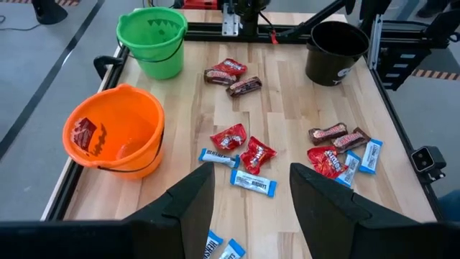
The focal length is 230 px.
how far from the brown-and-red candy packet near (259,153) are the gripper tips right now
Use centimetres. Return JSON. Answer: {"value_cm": 39.8}
